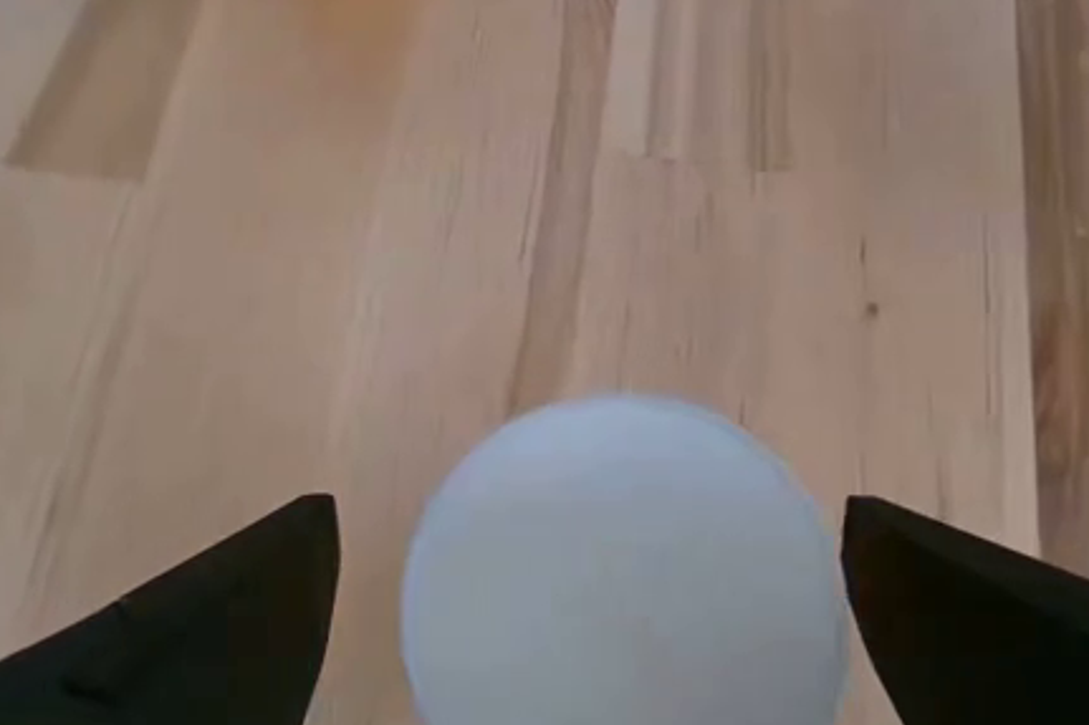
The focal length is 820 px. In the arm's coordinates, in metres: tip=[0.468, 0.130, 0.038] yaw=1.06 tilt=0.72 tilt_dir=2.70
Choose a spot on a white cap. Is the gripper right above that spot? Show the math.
White cap: at (622, 610)
Spot straight below the gripper: (606, 521)
Error right in the picture: about 0.001 m
Error up in the picture: about -0.013 m
Picture right, in the arm's axes = (cos(yaw), sin(yaw)) = (cos(1.06), sin(1.06)) = (0.489, 0.872)
Picture up, in the arm's axes = (-sin(yaw), cos(yaw)) = (-0.872, 0.489)
Move = error right * picture right + error up * picture up = 0.001 * (0.489, 0.872) + (-0.013) * (-0.872, 0.489) = (0.012, -0.005) m
New position = tip + move = (0.468, 0.130) + (0.012, -0.005) = (0.480, 0.125) m
Distance to move = sqrt(0.012^2 + (-0.005)^2) = 0.013 m
Lined up (within 0.02 m)? 0.013 < 0.02, so yes
